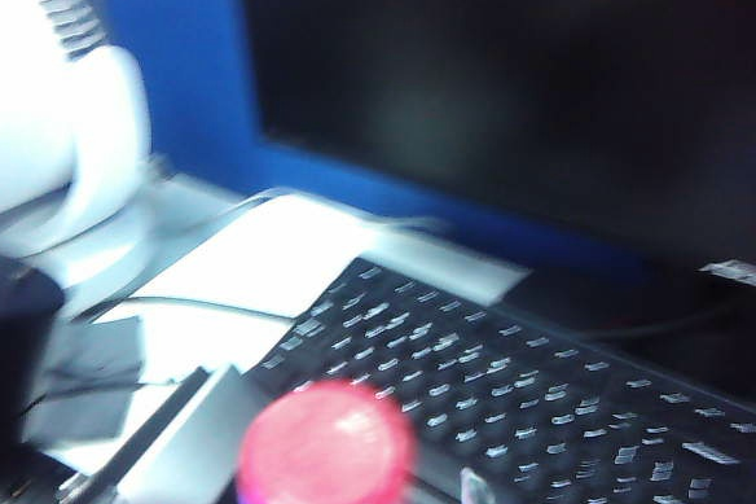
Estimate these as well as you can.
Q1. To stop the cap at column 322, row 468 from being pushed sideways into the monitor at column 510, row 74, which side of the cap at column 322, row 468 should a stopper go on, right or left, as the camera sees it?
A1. right

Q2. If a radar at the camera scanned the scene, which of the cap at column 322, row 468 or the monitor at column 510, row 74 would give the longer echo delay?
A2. the monitor

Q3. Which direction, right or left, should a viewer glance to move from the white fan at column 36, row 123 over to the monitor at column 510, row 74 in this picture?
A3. right

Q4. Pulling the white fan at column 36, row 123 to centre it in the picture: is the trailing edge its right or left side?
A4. left

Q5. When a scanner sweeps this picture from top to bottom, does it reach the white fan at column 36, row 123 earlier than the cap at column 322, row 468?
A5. yes

